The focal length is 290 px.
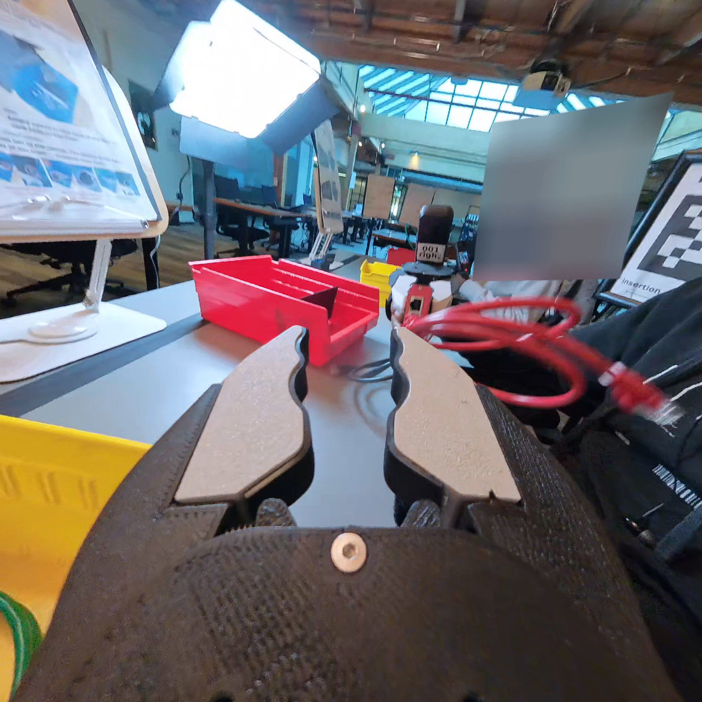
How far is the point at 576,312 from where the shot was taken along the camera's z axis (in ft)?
0.558

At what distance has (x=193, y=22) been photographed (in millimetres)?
432

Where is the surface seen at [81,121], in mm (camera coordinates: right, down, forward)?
(-349, -297, 381)

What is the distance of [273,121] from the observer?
720mm

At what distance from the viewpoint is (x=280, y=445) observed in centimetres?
7.3

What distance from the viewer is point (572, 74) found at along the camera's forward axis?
383.1 centimetres

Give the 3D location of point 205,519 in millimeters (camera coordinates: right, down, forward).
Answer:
(-29, 33, 58)

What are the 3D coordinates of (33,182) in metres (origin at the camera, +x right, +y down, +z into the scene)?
(-0.355, -0.188, 0.329)

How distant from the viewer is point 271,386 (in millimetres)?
92

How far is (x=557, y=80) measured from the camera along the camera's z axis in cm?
352.9

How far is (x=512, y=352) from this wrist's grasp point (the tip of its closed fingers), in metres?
0.413

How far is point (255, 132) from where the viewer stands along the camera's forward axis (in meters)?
0.752

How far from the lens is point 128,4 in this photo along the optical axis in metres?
3.918

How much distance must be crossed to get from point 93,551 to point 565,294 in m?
1.128

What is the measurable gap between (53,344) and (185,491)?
1.620 ft

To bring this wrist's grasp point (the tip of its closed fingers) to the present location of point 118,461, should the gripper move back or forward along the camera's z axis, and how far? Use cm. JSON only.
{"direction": "forward", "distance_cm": 1.9}

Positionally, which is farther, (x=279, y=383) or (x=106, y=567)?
(x=279, y=383)

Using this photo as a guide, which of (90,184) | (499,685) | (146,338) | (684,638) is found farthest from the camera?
(146,338)

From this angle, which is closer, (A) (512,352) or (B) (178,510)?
(B) (178,510)

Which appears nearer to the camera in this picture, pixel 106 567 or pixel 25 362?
pixel 106 567

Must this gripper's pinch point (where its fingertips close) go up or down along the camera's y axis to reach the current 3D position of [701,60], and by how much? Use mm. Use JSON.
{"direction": "up", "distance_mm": 3447}

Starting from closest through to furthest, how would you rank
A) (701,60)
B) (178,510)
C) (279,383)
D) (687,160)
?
(178,510) → (279,383) → (687,160) → (701,60)

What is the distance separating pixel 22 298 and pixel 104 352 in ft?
7.840

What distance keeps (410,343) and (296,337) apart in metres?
0.044

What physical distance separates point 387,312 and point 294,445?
1.224ft

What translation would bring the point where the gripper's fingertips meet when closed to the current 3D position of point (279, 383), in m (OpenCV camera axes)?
(-0.022, 0.019, -0.051)

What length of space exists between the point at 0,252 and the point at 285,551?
4.091m
